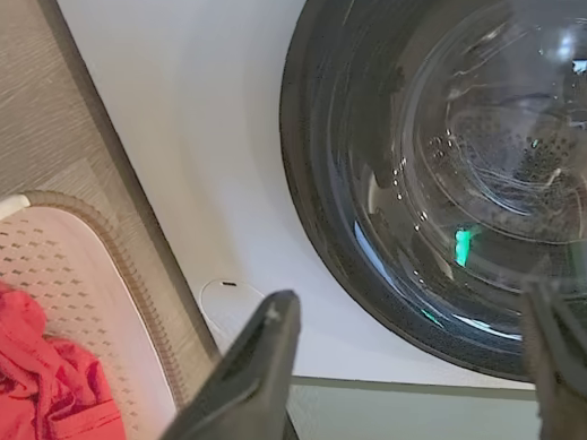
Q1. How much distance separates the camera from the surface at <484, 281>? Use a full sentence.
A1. In this image, the depth of the surface at <484, 281> is roughly 20.8 inches.

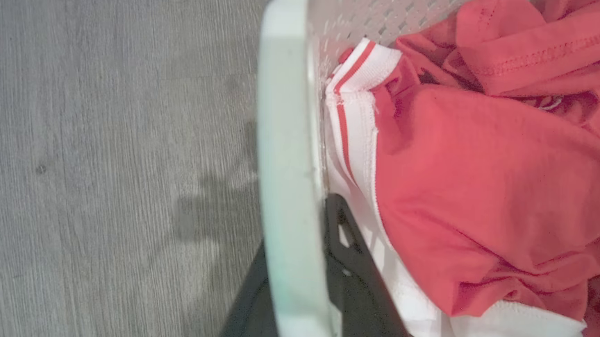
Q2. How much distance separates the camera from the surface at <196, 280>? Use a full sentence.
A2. In this image, the depth of the surface at <196, 280> is roughly 14.2 inches.

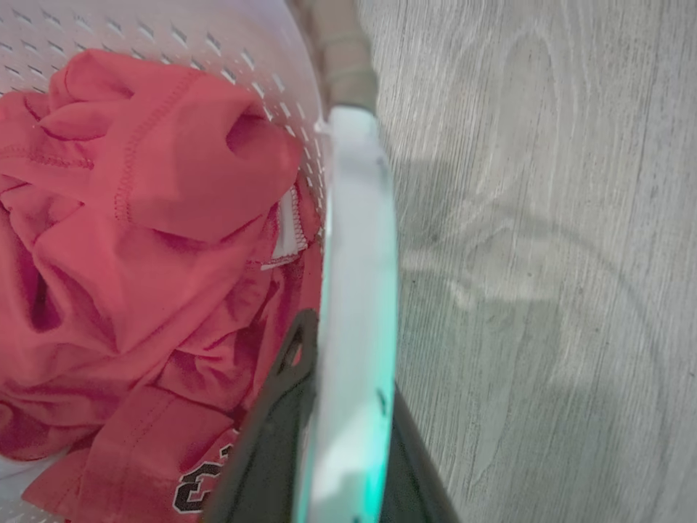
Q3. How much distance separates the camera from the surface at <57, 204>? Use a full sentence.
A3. In this image, the depth of the surface at <57, 204> is roughly 5.9 inches.

